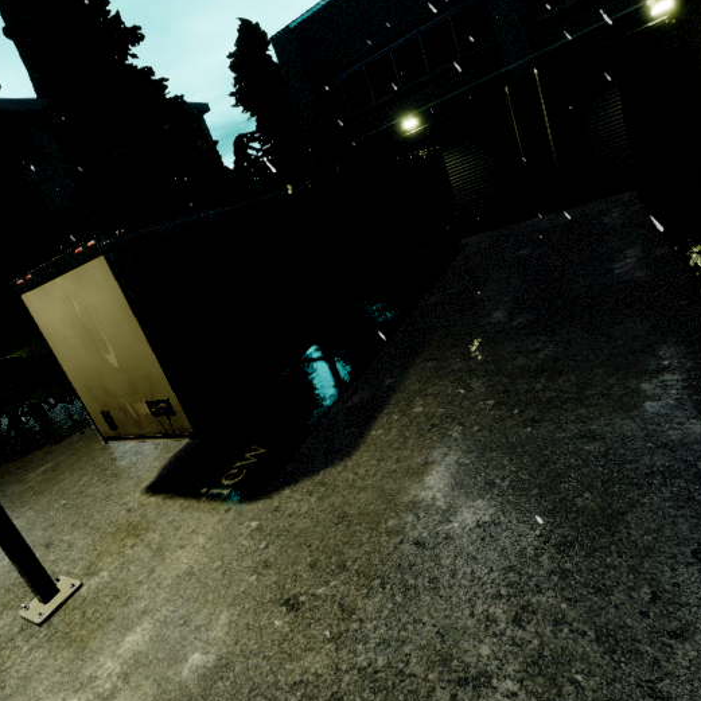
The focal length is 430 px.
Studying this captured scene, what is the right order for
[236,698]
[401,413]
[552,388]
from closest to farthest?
[236,698] → [552,388] → [401,413]

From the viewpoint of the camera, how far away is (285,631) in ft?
12.0

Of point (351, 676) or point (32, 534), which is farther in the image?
point (32, 534)

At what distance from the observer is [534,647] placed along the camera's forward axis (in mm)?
2941

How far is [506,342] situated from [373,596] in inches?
188

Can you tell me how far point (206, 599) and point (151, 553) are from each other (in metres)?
1.42

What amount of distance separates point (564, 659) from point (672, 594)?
0.84 m

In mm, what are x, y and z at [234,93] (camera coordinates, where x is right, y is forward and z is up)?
(-5576, 19779, 12341)

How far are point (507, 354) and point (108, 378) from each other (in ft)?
18.8

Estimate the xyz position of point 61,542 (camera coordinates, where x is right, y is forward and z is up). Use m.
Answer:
(-4.24, 6.27, -2.80)

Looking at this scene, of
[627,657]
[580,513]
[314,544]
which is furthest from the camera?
[314,544]

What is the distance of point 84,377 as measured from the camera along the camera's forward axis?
18.8 feet

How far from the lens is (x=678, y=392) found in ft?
15.4

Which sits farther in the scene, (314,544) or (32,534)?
(32,534)

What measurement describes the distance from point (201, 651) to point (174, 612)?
68cm

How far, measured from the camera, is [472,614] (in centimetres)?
328

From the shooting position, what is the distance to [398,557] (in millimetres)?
3963

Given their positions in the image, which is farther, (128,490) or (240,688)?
(128,490)

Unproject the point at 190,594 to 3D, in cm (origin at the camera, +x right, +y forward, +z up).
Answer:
(-163, 443, -246)

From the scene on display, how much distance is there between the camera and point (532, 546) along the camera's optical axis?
3612 mm

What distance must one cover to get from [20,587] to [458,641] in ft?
18.7

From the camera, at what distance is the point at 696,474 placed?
12.2 ft

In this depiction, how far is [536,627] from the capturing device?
10.0 feet
